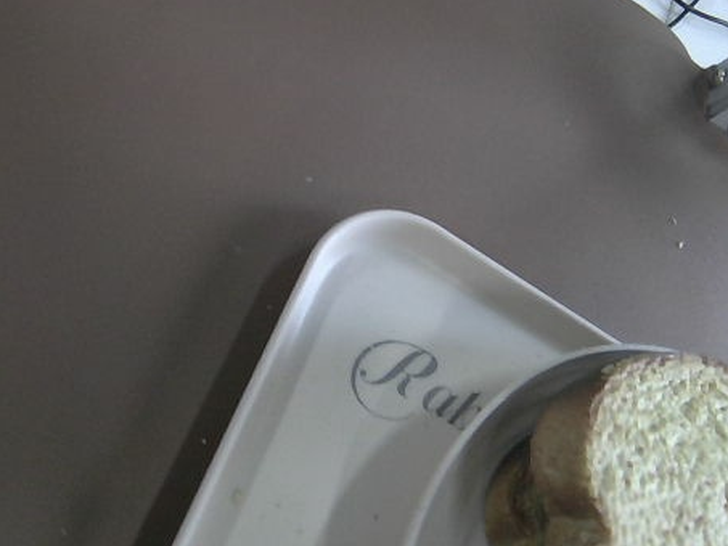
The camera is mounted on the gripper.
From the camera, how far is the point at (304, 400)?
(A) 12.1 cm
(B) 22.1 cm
B
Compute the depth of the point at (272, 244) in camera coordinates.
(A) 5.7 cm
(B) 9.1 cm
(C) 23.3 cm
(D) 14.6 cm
C
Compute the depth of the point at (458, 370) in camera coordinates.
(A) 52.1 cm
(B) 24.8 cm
B
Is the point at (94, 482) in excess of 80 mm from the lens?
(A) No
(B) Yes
B
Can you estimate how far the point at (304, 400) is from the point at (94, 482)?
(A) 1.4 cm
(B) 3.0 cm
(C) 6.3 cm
C
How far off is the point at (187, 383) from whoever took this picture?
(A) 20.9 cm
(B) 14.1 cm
A
